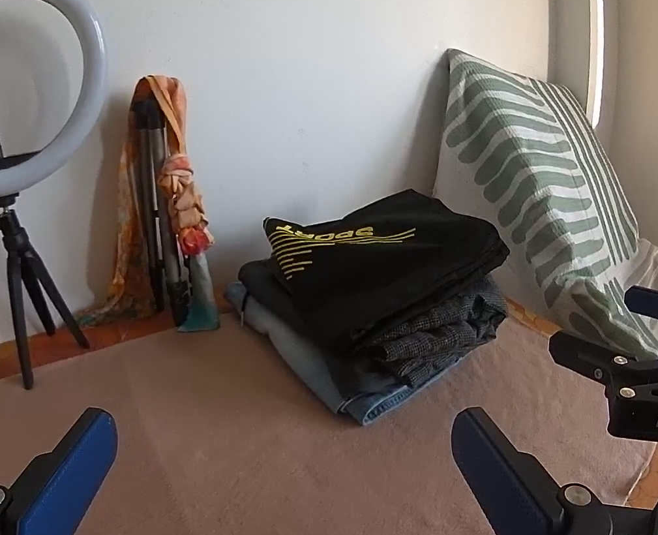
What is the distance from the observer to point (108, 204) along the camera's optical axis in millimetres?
471

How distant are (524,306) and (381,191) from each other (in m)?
0.326

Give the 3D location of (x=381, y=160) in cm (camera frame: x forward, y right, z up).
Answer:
(69.1, 9.5, 19.0)

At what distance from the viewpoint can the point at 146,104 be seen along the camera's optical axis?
0.400 m

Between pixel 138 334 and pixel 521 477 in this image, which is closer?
pixel 521 477

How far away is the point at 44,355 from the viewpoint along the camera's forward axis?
41.1 cm

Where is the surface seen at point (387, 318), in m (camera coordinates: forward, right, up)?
(0.364, 0.054, -0.046)

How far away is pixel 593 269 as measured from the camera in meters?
0.651

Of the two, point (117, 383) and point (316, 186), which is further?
point (316, 186)

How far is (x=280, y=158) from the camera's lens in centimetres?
58.5

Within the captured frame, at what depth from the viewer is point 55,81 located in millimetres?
360

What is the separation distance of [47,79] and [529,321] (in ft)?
2.372

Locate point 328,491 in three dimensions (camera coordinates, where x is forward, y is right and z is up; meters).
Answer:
(0.279, 0.003, -0.175)

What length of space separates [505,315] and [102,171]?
0.516m

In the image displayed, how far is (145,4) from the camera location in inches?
15.30

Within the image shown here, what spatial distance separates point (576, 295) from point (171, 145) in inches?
24.42

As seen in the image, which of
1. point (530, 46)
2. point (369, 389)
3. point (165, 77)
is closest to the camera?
point (369, 389)

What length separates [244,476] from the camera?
29.1cm

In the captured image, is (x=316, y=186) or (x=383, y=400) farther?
(x=316, y=186)

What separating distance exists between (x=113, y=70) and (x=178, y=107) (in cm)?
11.4

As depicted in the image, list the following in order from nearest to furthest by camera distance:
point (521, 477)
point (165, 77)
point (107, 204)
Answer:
point (521, 477), point (165, 77), point (107, 204)

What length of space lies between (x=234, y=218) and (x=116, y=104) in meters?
0.243

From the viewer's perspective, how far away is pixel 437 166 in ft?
2.542
